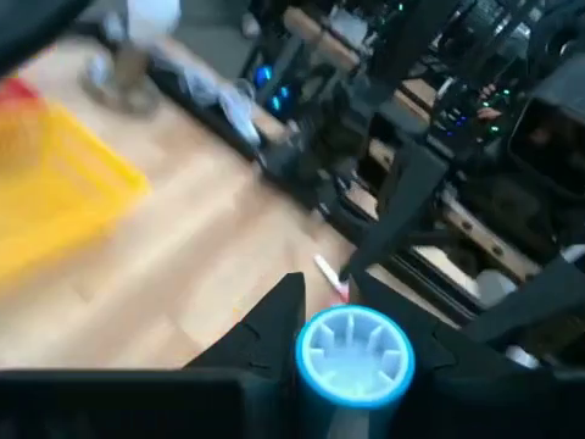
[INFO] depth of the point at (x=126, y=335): 292 mm.
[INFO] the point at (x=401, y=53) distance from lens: 469 mm.
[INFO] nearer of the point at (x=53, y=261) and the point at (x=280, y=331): The point at (x=280, y=331).
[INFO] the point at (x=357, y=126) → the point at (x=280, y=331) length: 443 mm.
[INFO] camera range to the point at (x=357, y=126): 484 mm.
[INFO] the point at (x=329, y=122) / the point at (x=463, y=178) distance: 322 mm.
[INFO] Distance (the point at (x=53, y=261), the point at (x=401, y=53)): 424 mm.
